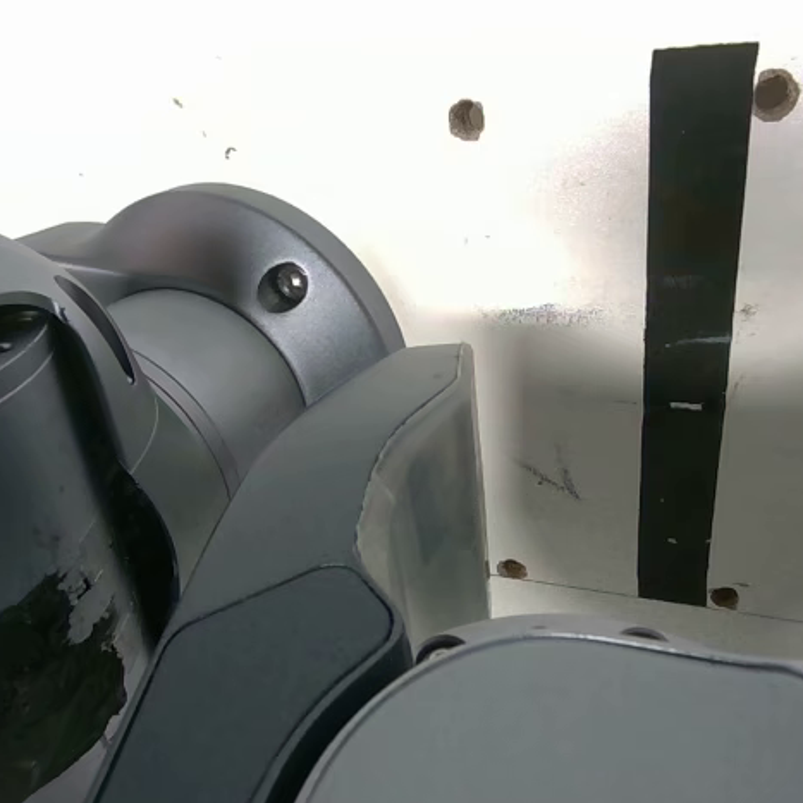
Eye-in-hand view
Width-wise, the black strip comes in at 2.0 cm.
The black strip sits 16.0 cm from the camera.
